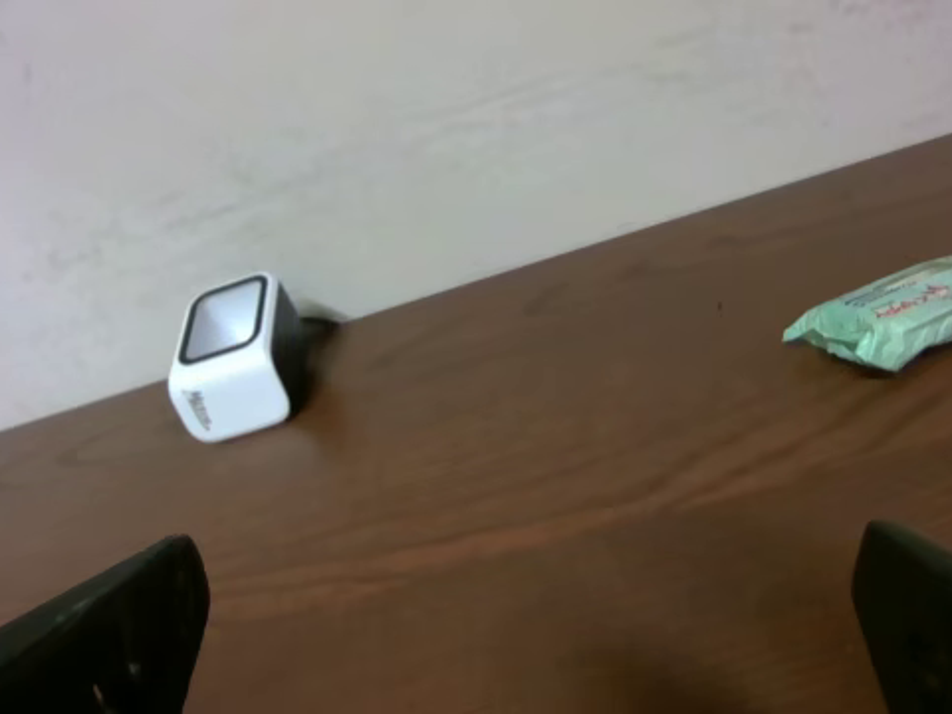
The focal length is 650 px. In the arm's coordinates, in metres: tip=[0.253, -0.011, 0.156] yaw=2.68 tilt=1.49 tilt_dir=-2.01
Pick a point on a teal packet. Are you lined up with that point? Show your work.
Teal packet: pixel (929, 308)
Where the gripper would land, going straight down: below the image
Offset right in the image ≈ 0.181 m
Offset up in the image ≈ 0.233 m
Image right, in the arm's axes = (cos(yaw), sin(yaw)) = (cos(2.68), sin(2.68)) = (-0.895, 0.445)
Image up, in the arm's axes = (-sin(yaw), cos(yaw)) = (-0.445, -0.895)
Move = offset right · image right + offset up · image up = 0.181 · (-0.895, 0.445) + 0.233 · (-0.445, -0.895) = (-0.266, -0.128) m
Goal = tip + move = (0.253, -0.011) + (-0.266, -0.128) = (-0.013, -0.139) m
Length of the move = √((-0.266)² + (-0.128)²) = 0.295 m
Lined up (within 0.02 m)? 0.295 ≥ 0.02, so no
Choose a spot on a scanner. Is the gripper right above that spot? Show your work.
Scanner: pixel (237, 357)
Where the gripper would land, going straight down: below the image
Offset right in the image ≈ -0.242 m
Offset up in the image ≈ 0.339 m
Image right, in the arm's axes = (cos(yaw), sin(yaw)) = (cos(2.68), sin(2.68)) = (-0.895, 0.445)
Image up, in the arm's axes = (-sin(yaw), cos(yaw)) = (-0.445, -0.895)
Move = offset right · image right + offset up · image up = -0.242 · (-0.895, 0.445) + 0.339 · (-0.445, -0.895) = (0.066, -0.411) m
Goal = tip + move = (0.253, -0.011) + (0.066, -0.411) = (0.319, -0.422) m
Length of the move = √(0.066² + (-0.411)²) = 0.416 m
Lined up (within 0.02 m)? 0.416 ≥ 0.02, so no
